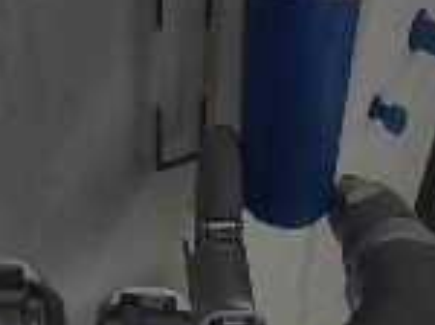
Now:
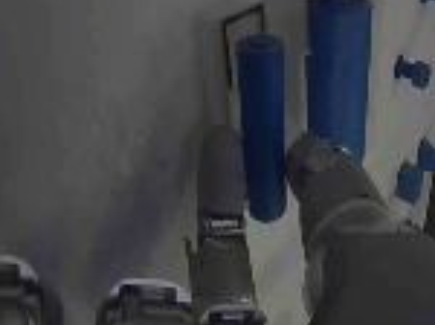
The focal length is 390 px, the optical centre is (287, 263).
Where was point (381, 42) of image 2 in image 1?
[359, 73]
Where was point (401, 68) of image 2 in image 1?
[377, 108]
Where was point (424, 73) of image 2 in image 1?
[399, 119]
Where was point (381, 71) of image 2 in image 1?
[355, 104]
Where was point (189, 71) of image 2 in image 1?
[123, 6]
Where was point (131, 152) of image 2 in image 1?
[39, 68]
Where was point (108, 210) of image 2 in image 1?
[0, 124]
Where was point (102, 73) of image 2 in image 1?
out of view
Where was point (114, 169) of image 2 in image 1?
[15, 80]
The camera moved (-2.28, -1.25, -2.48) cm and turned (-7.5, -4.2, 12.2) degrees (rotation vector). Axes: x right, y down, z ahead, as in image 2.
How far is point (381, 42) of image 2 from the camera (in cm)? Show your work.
Same point in image 1: (359, 73)
Lens distortion: too large to triangulate
Estimated depth ≈ 20.1 cm
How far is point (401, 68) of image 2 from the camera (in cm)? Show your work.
Same point in image 1: (377, 108)
Lens distortion: too large to triangulate
Estimated depth ≈ 22.0 cm
